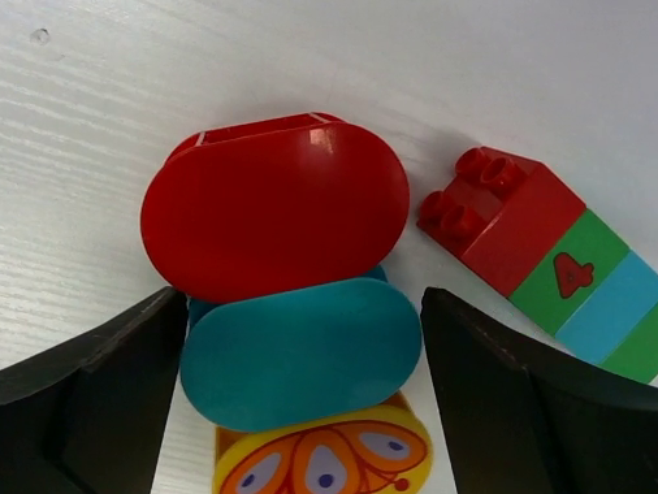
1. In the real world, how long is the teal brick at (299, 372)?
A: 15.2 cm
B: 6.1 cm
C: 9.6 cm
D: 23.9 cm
B
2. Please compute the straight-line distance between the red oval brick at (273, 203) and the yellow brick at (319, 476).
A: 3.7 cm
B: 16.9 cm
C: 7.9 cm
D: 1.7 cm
C
